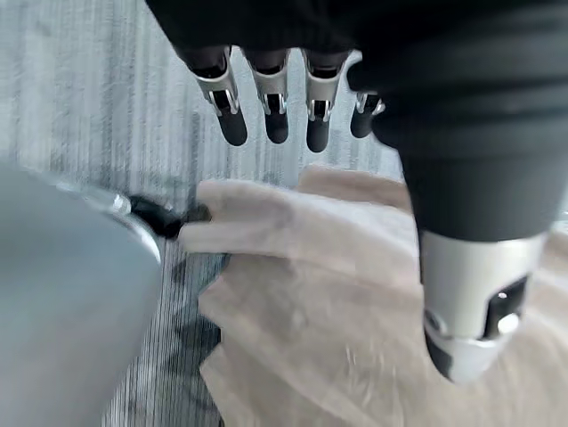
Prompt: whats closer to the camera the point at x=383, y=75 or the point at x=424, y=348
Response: the point at x=383, y=75

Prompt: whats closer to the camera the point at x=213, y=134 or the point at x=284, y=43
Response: the point at x=284, y=43

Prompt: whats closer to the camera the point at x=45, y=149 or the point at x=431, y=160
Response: the point at x=431, y=160

